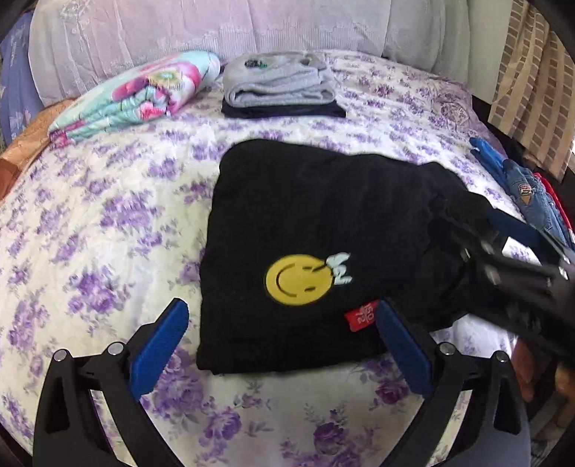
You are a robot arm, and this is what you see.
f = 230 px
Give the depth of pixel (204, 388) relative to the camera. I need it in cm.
Close to 10.5 centimetres.
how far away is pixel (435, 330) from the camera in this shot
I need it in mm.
That's 126 millimetres.
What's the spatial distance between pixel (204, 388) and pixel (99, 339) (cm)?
Somewhere around 8.2 centimetres.
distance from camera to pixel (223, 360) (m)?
It's roughly 0.110 metres from the lens.
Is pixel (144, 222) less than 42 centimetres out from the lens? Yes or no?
Yes
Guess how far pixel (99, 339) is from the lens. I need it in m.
0.104 metres.
